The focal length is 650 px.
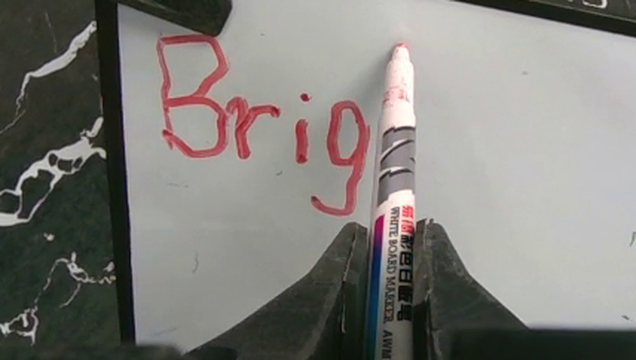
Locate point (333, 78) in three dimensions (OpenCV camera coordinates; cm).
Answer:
(0.5, -3.2, 20.1)

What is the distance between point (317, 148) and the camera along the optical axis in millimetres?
218

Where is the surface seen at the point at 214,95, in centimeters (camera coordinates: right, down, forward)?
(-3.1, -2.6, 20.9)

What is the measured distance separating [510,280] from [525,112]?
0.079 metres

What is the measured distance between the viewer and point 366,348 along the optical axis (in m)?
0.119

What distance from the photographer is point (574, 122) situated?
0.202 metres

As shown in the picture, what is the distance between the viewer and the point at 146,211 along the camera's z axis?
0.795 ft

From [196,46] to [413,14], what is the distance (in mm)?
65

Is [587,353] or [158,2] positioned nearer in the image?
[587,353]

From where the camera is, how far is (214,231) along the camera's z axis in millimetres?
245

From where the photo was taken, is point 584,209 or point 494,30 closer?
point 494,30

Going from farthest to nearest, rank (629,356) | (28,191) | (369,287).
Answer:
1. (28,191)
2. (369,287)
3. (629,356)

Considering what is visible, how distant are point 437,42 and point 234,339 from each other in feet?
0.429

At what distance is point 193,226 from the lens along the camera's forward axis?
9.63 inches

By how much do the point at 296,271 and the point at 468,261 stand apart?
0.067 metres

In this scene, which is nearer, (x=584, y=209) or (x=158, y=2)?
(x=158, y=2)

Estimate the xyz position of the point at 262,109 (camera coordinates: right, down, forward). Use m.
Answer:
(-0.017, -0.023, 0.210)

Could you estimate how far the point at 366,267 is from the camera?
125 millimetres

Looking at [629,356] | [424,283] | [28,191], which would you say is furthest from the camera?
[28,191]

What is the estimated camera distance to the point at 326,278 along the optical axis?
0.352 ft

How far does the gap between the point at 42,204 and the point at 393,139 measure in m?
0.241

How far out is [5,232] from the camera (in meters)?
0.339

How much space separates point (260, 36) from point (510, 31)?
74 mm
